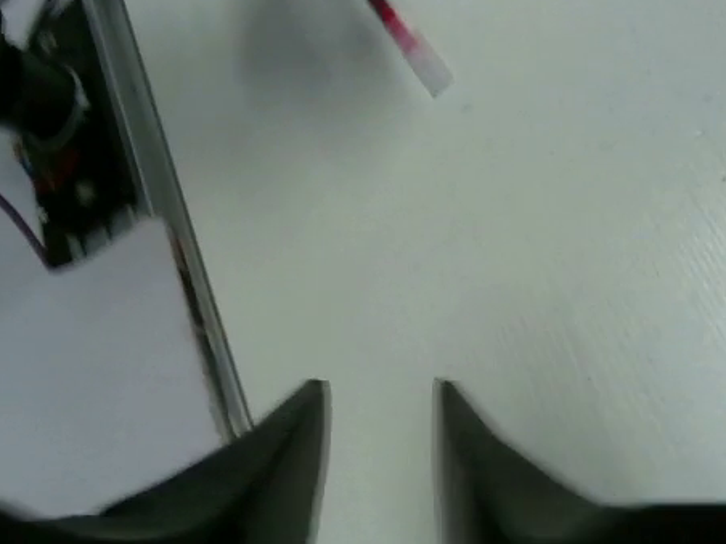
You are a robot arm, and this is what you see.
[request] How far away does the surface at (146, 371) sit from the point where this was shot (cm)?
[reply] 44.2 centimetres.
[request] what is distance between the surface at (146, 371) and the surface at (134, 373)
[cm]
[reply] 1.3 centimetres.
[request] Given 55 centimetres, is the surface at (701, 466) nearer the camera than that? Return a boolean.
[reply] True
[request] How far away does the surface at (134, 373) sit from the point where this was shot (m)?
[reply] 0.448 metres.
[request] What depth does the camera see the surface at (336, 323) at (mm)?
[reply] 374 millimetres.
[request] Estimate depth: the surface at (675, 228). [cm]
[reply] 28.7 centimetres.
